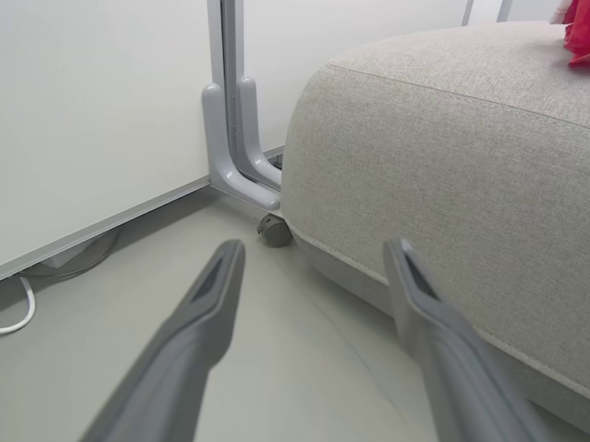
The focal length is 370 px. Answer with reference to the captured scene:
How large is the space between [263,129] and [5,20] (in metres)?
0.45

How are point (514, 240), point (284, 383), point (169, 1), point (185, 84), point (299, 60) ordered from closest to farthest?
point (514, 240) → point (284, 383) → point (169, 1) → point (185, 84) → point (299, 60)

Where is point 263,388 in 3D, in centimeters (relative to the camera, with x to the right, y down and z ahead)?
(-3.8, 20.2, 44.7)

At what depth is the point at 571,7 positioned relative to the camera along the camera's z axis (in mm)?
303

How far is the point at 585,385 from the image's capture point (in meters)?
0.30

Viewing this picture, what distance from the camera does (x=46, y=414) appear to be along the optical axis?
41.9 centimetres

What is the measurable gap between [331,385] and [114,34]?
51.9 centimetres

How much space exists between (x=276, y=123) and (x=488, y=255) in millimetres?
581

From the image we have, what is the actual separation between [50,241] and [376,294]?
17.67 inches

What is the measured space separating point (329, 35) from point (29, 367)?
0.79 metres

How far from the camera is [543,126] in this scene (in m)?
0.28

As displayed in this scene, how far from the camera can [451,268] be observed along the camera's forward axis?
0.35 metres

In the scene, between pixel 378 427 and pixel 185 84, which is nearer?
pixel 378 427

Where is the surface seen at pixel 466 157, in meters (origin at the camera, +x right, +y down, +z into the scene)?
(0.149, -0.055, 0.311)

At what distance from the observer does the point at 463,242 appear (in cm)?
33.5

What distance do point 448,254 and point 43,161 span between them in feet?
1.62

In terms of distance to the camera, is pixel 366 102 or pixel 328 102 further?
pixel 328 102

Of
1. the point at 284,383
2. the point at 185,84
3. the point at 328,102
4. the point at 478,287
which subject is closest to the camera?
the point at 478,287

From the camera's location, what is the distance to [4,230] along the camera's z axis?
1.565 ft

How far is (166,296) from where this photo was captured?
22.20 inches

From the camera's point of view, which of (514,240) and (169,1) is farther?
(169,1)

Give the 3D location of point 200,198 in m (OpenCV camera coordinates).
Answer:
(-0.192, -0.045, 0.781)

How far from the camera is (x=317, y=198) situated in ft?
1.47
